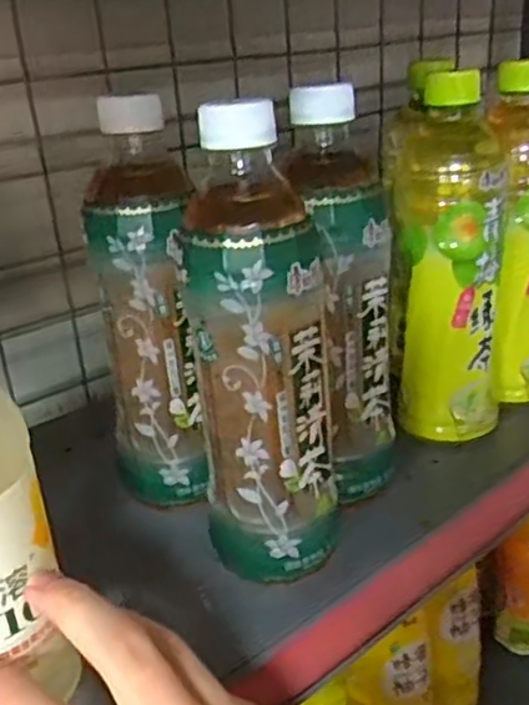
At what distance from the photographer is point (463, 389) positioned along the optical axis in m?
0.459

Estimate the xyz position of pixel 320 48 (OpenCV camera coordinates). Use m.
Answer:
(0.046, -0.249, 0.631)

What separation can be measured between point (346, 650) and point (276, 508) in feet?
0.272

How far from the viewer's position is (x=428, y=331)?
1.479 feet

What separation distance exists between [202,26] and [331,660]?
43.7 cm

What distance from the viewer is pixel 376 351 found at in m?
0.390

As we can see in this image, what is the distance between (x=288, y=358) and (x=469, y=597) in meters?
0.330

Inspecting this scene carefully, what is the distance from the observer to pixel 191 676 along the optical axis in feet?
0.867

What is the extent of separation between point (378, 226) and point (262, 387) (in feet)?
0.336

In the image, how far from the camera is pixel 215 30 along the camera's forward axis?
561 mm

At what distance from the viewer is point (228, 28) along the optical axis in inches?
22.32

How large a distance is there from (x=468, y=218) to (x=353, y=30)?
302 millimetres

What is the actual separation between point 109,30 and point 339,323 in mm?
277

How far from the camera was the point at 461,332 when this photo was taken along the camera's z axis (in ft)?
1.467

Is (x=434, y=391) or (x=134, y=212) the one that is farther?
(x=434, y=391)

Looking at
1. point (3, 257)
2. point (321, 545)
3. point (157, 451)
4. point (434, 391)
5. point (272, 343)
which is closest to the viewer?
point (272, 343)

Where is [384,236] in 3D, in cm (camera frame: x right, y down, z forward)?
(5.9, -5.6, 36.8)

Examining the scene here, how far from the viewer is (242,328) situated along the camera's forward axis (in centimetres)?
31.3

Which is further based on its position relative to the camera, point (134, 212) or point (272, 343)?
point (134, 212)

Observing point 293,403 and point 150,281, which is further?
point 150,281

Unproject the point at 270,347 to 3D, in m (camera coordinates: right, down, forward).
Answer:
(0.003, -0.002, 0.315)

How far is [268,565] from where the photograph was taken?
0.357 m

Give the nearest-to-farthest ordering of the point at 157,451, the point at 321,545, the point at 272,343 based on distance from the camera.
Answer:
the point at 272,343 < the point at 321,545 < the point at 157,451
